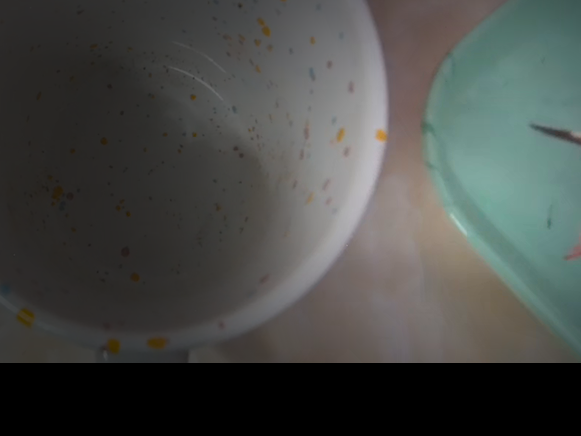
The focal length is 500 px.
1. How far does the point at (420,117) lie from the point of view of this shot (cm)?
19.4 centimetres, roughly.
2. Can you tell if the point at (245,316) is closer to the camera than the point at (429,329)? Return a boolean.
True
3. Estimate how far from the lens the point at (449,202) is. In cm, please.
It's 18.2 centimetres away.
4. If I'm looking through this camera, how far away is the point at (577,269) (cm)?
18.3 centimetres, roughly.
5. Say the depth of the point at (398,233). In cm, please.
Estimated at 18.4 centimetres.
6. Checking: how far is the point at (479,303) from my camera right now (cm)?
I'd say 18.1 centimetres.
